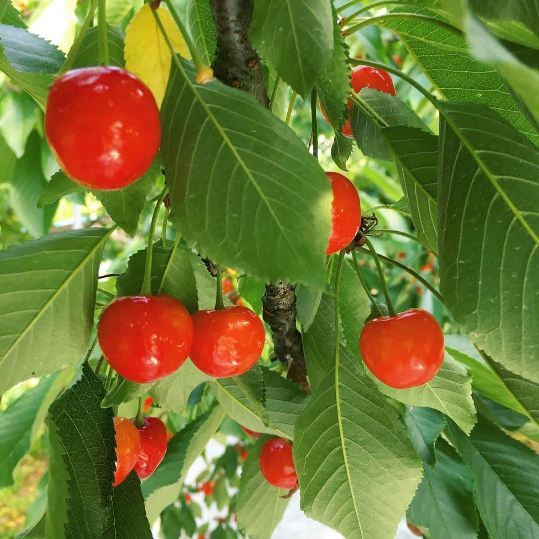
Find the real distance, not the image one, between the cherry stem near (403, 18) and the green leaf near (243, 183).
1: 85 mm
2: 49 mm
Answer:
1
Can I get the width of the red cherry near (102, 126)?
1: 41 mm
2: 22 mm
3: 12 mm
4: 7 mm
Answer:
2
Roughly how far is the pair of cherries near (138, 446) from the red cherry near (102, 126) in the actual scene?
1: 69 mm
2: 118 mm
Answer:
2
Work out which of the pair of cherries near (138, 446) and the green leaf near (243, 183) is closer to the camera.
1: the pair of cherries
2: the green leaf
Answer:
2
